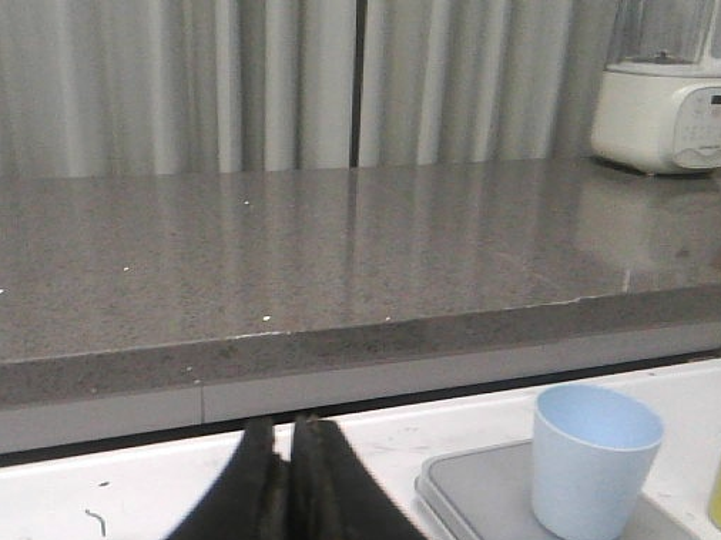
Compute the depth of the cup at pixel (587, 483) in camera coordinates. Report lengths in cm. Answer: 42.3 cm
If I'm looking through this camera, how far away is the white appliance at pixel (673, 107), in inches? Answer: 45.0 in
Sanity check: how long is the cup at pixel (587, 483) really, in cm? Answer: 10.1 cm
